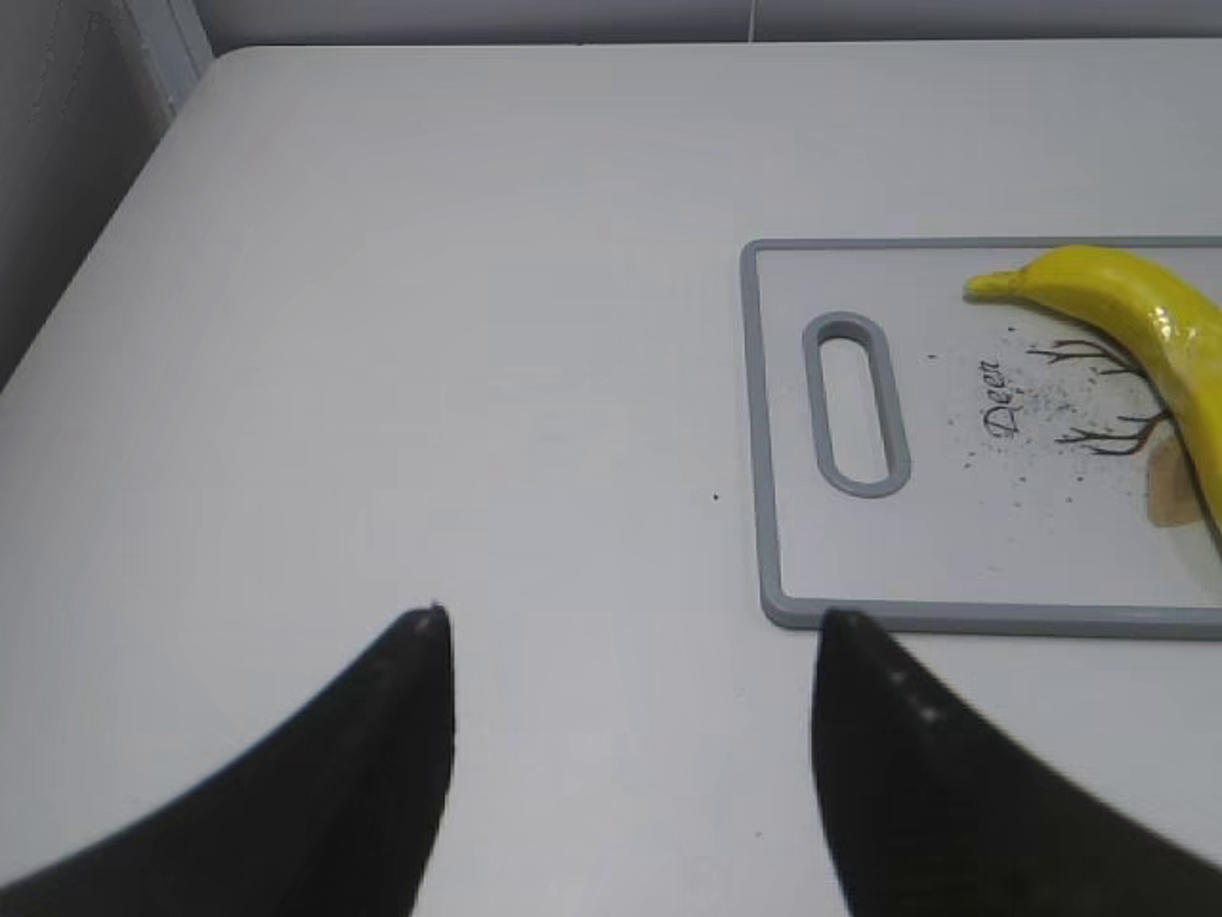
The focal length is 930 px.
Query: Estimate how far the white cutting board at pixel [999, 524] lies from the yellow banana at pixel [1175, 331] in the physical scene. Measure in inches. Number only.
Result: 4.8
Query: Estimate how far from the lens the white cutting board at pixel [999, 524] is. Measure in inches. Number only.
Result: 15.4
